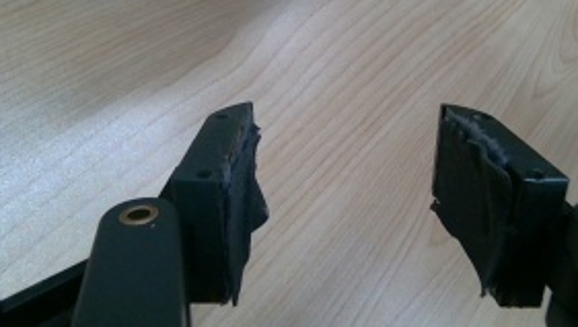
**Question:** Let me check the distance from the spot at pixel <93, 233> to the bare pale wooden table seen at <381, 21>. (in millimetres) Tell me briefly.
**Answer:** My estimate is 168 millimetres.

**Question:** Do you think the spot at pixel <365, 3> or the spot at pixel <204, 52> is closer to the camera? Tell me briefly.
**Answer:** The spot at pixel <204, 52> is nearer the lens.

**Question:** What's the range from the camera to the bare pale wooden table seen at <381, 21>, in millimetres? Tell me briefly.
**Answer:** Its depth is about 229 millimetres.

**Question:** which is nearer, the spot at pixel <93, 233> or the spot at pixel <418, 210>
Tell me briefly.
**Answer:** the spot at pixel <93, 233>

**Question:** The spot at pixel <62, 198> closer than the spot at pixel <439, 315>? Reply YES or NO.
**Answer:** YES

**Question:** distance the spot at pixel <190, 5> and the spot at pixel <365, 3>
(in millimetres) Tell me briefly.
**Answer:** Roughly 93 millimetres in a straight line.

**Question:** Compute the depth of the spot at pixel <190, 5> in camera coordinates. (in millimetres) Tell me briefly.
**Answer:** Around 187 millimetres.

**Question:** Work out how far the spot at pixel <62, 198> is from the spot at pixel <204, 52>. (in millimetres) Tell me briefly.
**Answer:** The distance is about 78 millimetres.

